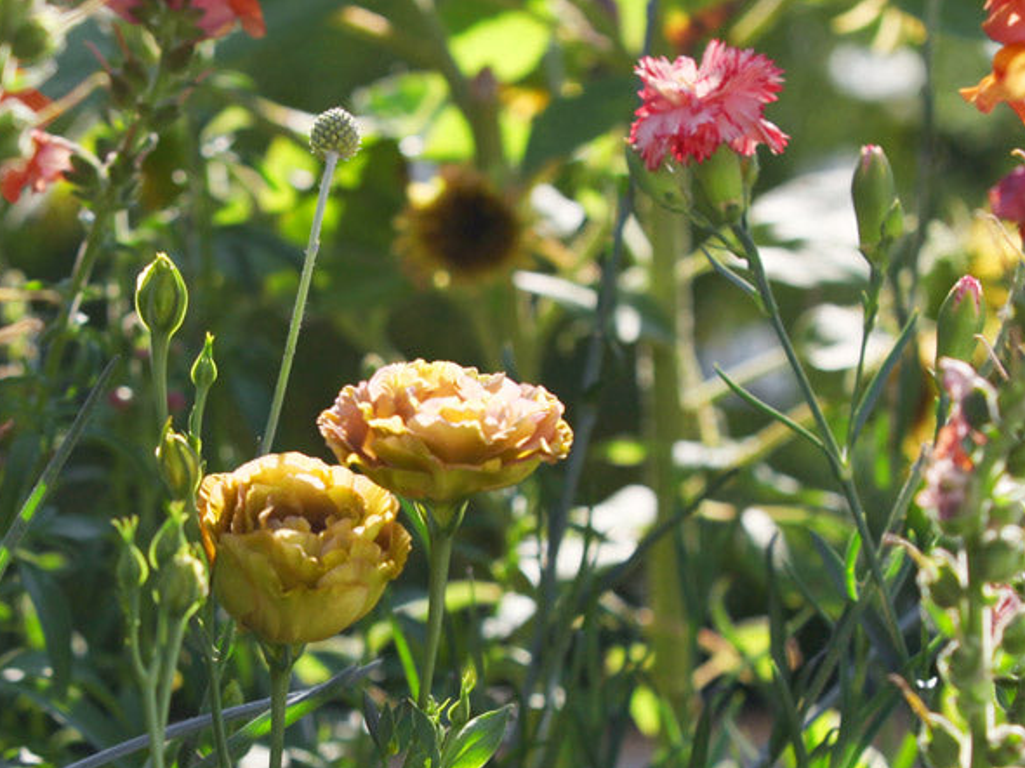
Q1. How far is the peach double lisianthus flower @ 443,430 from me, looking through this camera?
Options: 223 millimeters | 724 millimeters | 402 millimeters | 1303 millimeters
A1. 724 millimeters

Q2. how long is the peach double lisianthus flower @ 443,430 actually, not in the image
Options: 68 millimeters | 35 millimeters
A2. 68 millimeters

